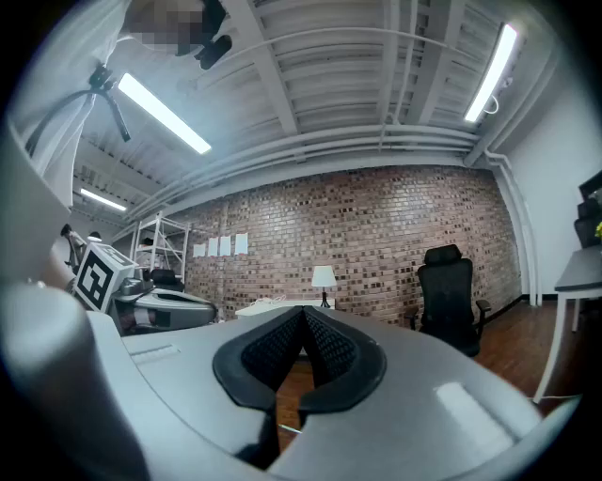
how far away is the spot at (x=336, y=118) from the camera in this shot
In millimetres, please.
1602 millimetres.
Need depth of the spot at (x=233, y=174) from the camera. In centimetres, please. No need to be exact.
195 centimetres.
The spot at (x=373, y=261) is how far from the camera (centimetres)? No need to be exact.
147 centimetres.
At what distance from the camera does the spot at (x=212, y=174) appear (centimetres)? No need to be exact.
191 centimetres.
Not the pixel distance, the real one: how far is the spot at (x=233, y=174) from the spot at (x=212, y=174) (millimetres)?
375 millimetres.
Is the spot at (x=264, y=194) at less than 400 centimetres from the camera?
Yes.
